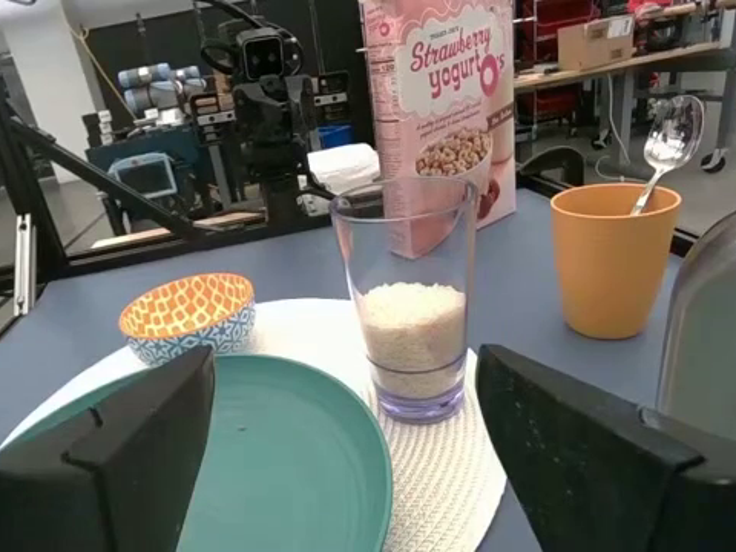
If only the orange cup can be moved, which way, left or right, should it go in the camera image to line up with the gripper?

Left

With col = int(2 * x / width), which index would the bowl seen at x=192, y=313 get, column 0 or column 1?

Column 0

